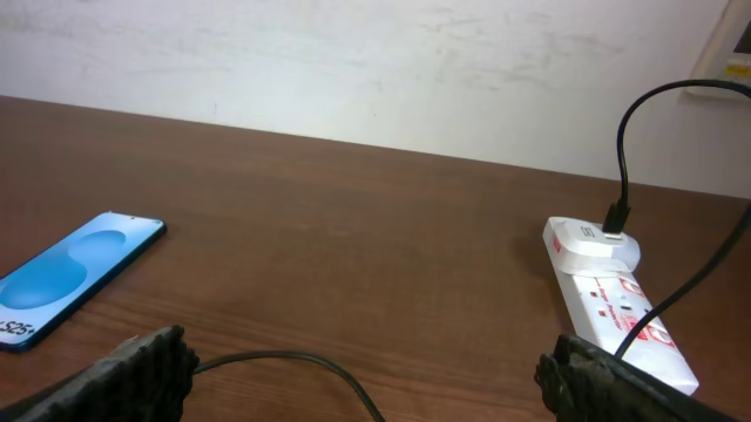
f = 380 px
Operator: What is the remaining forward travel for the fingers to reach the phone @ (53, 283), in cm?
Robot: About 17.7 cm along the axis.
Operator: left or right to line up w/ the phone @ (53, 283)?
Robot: From what I can see, left.
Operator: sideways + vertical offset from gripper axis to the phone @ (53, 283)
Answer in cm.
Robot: Go 25.7 cm left and 10.8 cm down.
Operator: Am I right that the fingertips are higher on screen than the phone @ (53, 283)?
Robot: No.
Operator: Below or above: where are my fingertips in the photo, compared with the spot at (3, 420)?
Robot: In the photo, the fingertips are above the spot at (3, 420).
